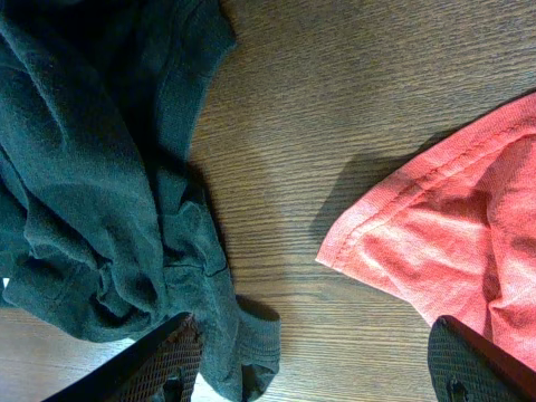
need to line the fingers up with the black garment at (x=87, y=222), which way, left or right?
A. right
B. left
Answer: B.
How much further along its pointing direction must the tool tip go to reach the level of the black garment at (x=87, y=222)?
A. 47 mm
B. 29 mm
C. 119 mm
D. 74 mm
Answer: D.
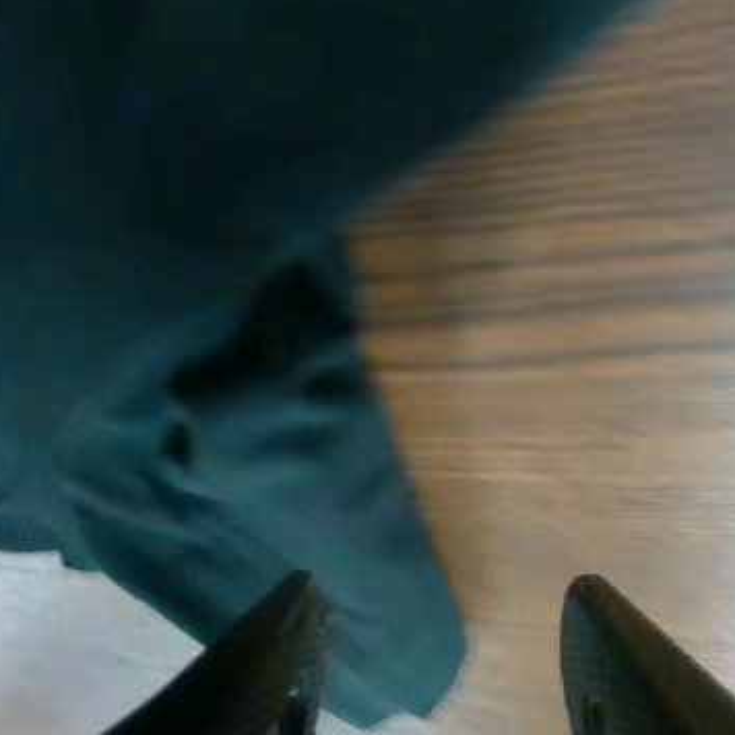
need to line the fingers up with the black garment at (x=87, y=160), which way, left or right?
A. right
B. left
Answer: B.
How much further along its pointing direction must the tool tip go to reach the level of the black garment at (x=87, y=160)?
A. 74 mm
B. 37 mm
Answer: A.
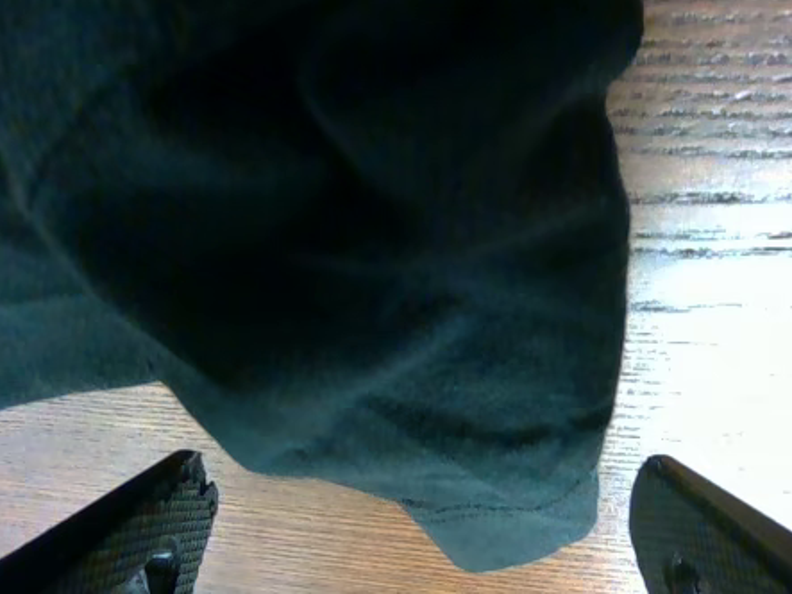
need to line the fingers up with the dark cloth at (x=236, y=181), which way, left or right?
A. left
B. right
Answer: A.
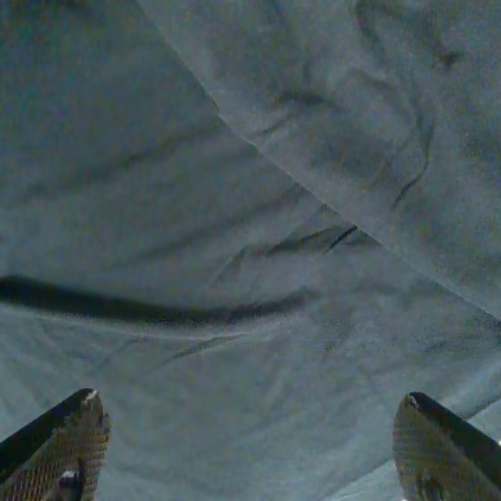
need to line the fingers up with the dark cloth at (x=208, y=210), which way, left or right?
A. right
B. left
Answer: B.
